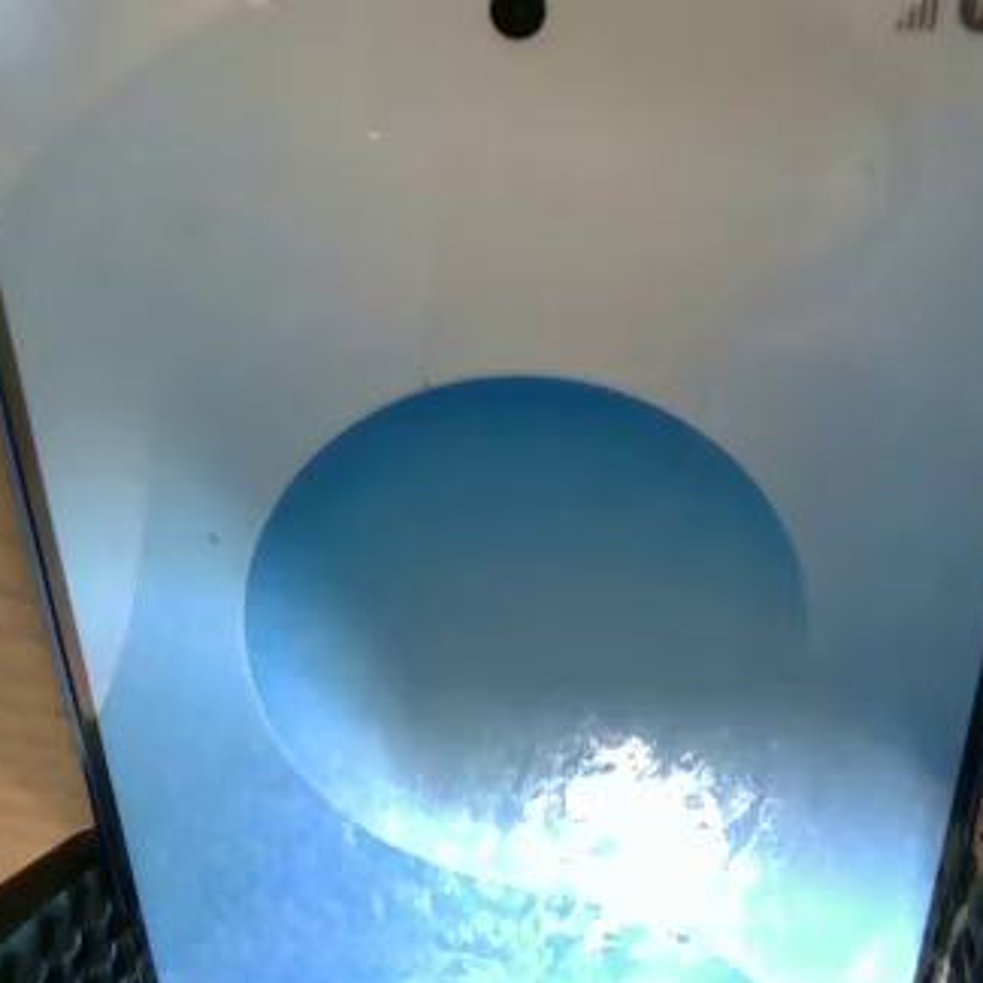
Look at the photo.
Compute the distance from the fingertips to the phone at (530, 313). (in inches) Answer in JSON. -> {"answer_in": 2.2}
